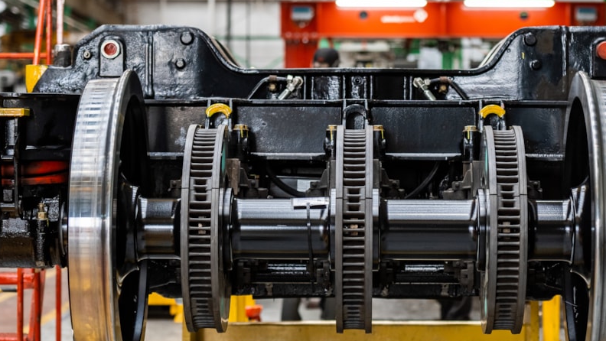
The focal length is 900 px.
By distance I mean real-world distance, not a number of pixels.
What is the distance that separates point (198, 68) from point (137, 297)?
0.81m

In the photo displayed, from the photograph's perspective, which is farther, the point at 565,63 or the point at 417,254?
the point at 565,63

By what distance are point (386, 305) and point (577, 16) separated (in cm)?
299

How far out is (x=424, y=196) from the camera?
2863mm

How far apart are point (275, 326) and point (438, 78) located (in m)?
1.41

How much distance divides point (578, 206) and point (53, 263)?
1.46 m

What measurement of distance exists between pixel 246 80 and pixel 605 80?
120 cm

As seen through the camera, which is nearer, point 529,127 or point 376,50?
point 529,127

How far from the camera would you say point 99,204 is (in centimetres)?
225

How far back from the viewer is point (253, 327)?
396 centimetres

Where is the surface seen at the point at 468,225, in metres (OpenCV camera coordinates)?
(0.42, 0.14, 2.29)

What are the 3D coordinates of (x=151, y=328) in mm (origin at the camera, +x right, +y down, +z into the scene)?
(-1071, 1123, 6463)

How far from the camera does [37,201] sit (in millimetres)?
2547

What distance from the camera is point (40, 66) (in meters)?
3.26

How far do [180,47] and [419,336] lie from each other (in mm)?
1643

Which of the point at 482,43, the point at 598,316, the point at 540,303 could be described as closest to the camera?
the point at 598,316

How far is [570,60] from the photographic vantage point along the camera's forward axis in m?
2.97

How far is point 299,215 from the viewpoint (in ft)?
7.65

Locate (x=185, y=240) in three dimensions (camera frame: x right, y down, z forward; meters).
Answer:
(-0.29, 0.18, 2.28)

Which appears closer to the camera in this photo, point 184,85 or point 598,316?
point 598,316

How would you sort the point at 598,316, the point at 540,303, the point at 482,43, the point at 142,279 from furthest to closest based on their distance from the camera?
1. the point at 482,43
2. the point at 540,303
3. the point at 142,279
4. the point at 598,316

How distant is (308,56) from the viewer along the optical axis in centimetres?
804

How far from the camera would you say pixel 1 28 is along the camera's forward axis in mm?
27822
